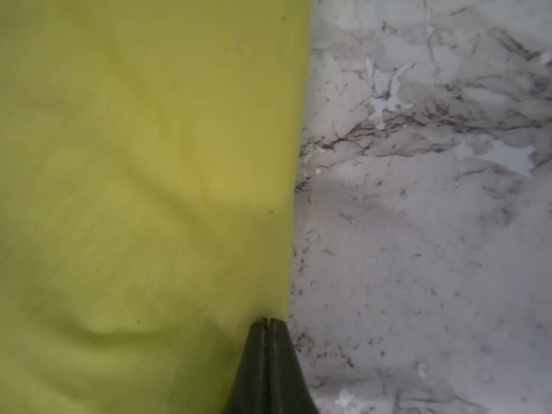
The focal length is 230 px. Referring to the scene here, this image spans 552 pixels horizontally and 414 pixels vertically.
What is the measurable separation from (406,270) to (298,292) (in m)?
0.047

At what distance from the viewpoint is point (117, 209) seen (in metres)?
0.096

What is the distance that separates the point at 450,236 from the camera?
0.104m

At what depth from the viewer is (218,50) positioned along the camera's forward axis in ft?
0.329

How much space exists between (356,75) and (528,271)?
10.5 centimetres

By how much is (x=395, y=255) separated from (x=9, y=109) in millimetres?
188

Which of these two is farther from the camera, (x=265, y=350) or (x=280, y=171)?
(x=280, y=171)

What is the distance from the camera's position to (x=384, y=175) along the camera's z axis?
105 mm

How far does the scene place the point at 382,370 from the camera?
103mm

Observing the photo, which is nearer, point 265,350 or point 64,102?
point 265,350

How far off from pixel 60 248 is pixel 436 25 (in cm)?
18.9

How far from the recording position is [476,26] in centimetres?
10.7

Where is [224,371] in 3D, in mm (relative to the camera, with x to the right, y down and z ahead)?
(-23, 67, 100)

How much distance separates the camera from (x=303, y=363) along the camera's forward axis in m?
0.104

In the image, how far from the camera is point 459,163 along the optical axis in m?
0.105

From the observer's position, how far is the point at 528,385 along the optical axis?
102mm

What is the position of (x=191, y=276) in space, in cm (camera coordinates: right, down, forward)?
(-3.7, 2.8, 9.9)

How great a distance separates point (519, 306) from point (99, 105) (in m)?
0.197

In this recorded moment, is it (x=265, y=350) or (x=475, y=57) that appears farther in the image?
(x=475, y=57)

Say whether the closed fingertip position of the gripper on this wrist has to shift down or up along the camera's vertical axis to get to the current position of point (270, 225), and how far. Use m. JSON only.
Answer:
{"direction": "up", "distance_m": 0.043}

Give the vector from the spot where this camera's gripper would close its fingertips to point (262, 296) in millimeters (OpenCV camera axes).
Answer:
(0, -14, 4)

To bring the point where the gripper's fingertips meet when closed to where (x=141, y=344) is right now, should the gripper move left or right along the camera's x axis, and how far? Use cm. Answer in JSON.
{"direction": "left", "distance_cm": 5.2}

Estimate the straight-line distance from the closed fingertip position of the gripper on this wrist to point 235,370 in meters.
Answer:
0.020

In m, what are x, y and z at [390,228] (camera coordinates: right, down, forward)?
(0.049, 0.009, 0.105)

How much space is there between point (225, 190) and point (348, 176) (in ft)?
0.180
